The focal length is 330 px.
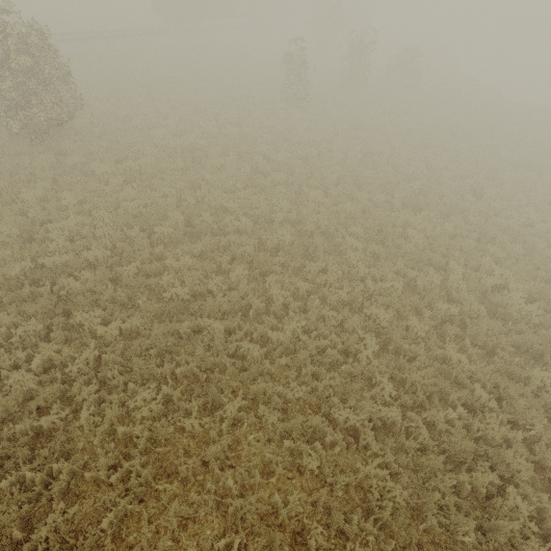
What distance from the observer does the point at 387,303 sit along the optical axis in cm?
877

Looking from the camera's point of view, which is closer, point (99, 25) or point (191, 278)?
point (191, 278)

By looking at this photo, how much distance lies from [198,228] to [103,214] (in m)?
2.71

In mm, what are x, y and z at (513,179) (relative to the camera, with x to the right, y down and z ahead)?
(11516, -4676, 15774)

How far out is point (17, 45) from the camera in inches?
417

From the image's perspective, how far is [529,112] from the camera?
25014mm

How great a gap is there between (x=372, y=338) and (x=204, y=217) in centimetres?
600

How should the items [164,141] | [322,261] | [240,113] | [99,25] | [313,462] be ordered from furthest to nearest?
1. [99,25]
2. [240,113]
3. [164,141]
4. [322,261]
5. [313,462]

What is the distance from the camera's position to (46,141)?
12912 mm

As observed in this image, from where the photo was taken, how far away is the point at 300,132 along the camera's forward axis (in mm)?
16418

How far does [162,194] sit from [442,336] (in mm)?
9729

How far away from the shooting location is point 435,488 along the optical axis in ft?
18.3

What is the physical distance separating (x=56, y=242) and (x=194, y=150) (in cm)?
710

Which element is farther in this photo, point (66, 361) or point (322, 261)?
point (322, 261)

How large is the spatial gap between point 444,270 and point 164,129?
12.8m

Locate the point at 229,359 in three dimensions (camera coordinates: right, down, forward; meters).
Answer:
(-0.96, 1.74, 7.03)

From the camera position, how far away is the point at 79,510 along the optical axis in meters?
4.97

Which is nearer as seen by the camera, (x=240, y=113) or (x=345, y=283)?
(x=345, y=283)

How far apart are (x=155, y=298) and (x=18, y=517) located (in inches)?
178

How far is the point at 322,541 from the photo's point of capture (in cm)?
529

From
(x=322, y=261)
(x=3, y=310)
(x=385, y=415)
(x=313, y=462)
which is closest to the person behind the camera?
(x=313, y=462)
